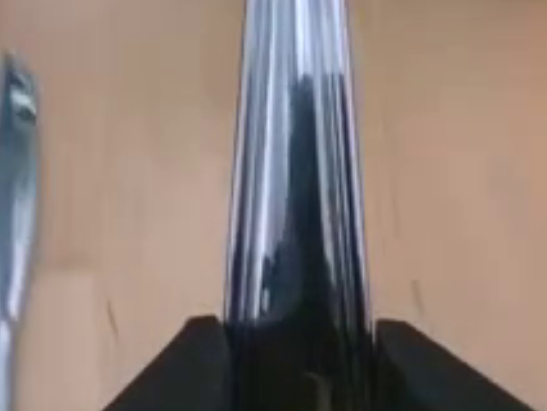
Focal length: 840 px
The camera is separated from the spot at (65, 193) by 11.4in.
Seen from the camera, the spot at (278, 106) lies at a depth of 3.8in.
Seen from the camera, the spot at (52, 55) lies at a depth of 12.4in.
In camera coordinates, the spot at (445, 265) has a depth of 11.0in.
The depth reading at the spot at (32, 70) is 12.3in.
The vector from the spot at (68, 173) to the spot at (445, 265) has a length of 5.3in.
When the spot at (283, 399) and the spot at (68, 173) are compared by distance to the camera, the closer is the spot at (283, 399).
